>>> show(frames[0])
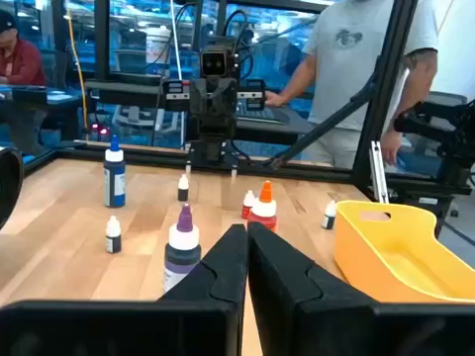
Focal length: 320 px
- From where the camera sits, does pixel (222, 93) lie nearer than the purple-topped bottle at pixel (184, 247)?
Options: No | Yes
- No
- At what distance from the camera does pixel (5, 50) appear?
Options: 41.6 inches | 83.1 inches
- 83.1 inches
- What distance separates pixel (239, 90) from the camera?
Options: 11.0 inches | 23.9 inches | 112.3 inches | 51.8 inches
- 23.9 inches
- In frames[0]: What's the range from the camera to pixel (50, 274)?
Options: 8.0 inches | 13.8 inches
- 13.8 inches
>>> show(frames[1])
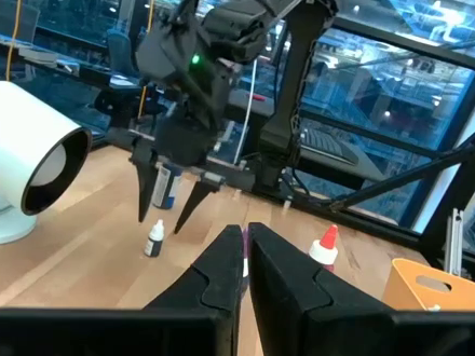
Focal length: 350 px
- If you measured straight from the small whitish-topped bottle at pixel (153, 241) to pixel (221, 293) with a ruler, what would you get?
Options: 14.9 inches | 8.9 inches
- 14.9 inches
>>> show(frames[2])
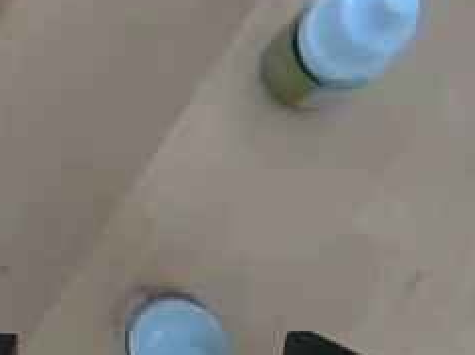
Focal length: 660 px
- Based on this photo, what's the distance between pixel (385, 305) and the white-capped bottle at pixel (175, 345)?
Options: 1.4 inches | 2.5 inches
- 2.5 inches
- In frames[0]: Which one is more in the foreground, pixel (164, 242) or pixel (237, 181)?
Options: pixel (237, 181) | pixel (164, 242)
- pixel (164, 242)
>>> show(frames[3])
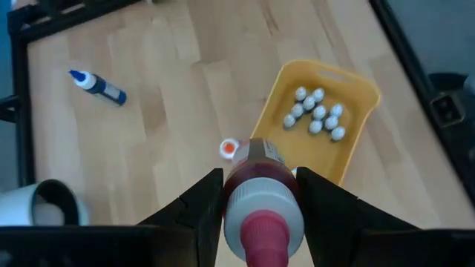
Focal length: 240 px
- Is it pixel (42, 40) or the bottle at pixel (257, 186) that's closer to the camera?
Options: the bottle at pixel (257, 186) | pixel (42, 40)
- the bottle at pixel (257, 186)
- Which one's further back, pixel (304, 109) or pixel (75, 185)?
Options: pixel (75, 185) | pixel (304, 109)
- pixel (75, 185)
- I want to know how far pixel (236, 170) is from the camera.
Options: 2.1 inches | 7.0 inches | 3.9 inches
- 3.9 inches
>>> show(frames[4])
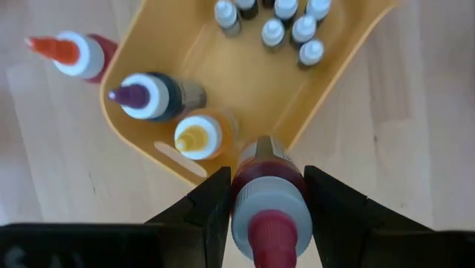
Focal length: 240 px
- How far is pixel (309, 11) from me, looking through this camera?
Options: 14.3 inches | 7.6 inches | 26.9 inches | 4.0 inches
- 7.6 inches
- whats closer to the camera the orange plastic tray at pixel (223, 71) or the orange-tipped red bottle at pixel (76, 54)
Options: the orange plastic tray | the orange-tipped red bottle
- the orange-tipped red bottle
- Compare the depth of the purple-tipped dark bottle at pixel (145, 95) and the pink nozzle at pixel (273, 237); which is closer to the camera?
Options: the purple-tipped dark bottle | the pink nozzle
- the pink nozzle
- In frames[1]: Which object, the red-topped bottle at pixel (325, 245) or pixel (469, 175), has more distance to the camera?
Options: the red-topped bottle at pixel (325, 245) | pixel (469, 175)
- pixel (469, 175)
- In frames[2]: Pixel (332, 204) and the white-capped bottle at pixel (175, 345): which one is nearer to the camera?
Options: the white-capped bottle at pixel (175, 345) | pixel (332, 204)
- the white-capped bottle at pixel (175, 345)
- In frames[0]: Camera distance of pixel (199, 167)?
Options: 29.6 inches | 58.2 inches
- 29.6 inches
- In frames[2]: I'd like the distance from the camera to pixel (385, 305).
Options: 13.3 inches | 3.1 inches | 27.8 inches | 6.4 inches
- 6.4 inches
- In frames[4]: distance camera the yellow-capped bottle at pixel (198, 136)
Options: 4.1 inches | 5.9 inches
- 5.9 inches
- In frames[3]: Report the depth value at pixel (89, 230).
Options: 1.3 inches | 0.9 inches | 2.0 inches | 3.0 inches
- 1.3 inches
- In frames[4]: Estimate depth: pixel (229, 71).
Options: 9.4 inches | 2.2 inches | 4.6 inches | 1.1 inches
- 9.4 inches
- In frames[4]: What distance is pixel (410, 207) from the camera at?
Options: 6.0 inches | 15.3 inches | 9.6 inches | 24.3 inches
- 9.6 inches
